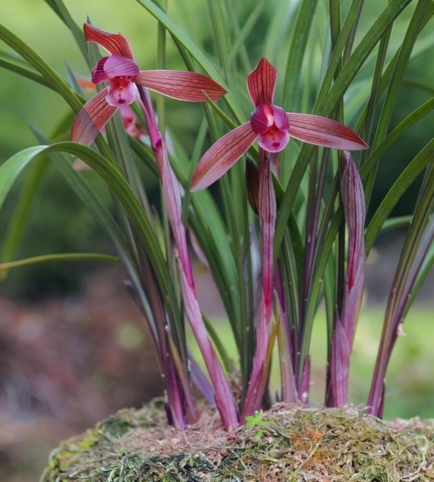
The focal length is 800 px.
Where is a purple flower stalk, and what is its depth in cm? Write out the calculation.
Location: (93, 124)
Edges: (117, 34), (234, 425)
Apparent span = sqrt((234 - 117)^2 + (425 - 34)^2) = 408 px
Physical span ≈ 15.9 cm
Distance from the camera = focal length * physical span / apparent span = 800 * 15.9 / 408 = 31.2 cm
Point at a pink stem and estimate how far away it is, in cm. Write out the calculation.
Location: (186, 267)
Edges: (137, 85), (227, 428)
Apparent span = sqrt((227 - 137)^2 + (428 - 85)^2) = 355 px
Physical span ≈ 14.9 cm
Distance from the camera = focal length * physical span / apparent span = 800 * 14.9 / 355 = 33.6 cm
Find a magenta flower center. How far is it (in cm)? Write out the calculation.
Location: (270, 127)
Edges: (263, 105), (279, 151)
Apparent span = sqrt((279 - 263)^2 + (151 - 105)^2) = 49 px
Physical span ≈ 1.8 cm
Distance from the camera = focal length * physical span / apparent span = 800 * 1.8 / 49 = 29.4 cm
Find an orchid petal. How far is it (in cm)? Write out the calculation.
Location: (181, 85)
Edges: (138, 77), (225, 92)
Apparent span = sqrt((225 - 138)^2 + (92 - 77)^2) = 88 px
Physical span ≈ 3.4 cm
Distance from the camera = focal length * physical span / apparent span = 800 * 3.4 / 88 = 30.9 cm
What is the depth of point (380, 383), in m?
0.364
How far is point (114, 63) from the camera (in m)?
0.298
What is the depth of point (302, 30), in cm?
35.1
